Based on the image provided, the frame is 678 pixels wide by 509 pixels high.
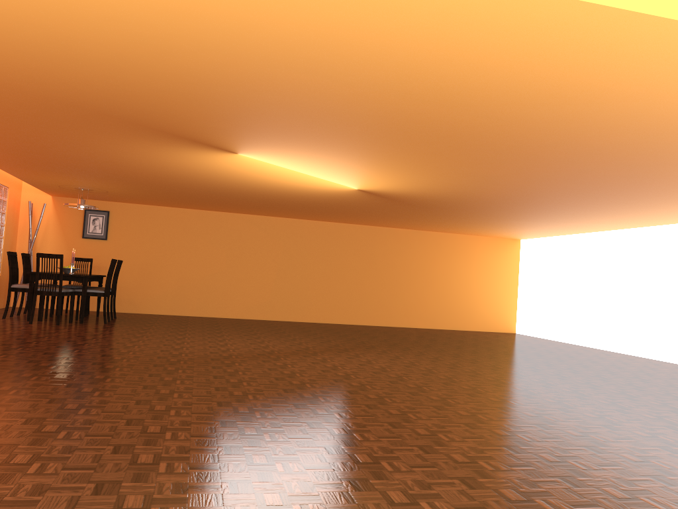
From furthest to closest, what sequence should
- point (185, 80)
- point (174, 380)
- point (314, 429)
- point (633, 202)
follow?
point (633, 202), point (174, 380), point (185, 80), point (314, 429)

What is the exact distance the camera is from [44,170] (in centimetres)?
653

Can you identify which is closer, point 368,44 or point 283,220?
point 368,44

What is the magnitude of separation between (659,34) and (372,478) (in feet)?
6.46

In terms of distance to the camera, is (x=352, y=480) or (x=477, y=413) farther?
(x=477, y=413)

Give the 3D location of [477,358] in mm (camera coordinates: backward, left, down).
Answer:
(-6246, -1476, 1102)

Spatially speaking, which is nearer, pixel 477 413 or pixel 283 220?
pixel 477 413

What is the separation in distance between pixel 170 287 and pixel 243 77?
6.84 metres

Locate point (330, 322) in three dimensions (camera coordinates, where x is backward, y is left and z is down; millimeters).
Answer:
(-9933, 140, 1148)

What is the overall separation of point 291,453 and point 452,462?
0.66m

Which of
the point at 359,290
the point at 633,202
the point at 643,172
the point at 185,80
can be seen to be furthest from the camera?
the point at 359,290

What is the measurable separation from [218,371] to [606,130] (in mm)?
3027

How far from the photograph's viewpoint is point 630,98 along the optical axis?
2930 mm

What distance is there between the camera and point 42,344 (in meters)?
5.02

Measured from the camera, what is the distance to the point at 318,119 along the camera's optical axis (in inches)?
146

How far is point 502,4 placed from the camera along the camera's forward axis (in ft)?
6.78

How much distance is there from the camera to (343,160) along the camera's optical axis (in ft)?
16.1

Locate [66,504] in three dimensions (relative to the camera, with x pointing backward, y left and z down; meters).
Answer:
(-1.71, 0.80, 0.73)

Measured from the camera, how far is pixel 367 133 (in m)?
3.96

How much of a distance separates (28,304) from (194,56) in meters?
5.26

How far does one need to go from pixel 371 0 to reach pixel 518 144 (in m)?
2.19

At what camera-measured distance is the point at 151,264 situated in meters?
9.29

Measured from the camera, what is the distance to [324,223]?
996 cm
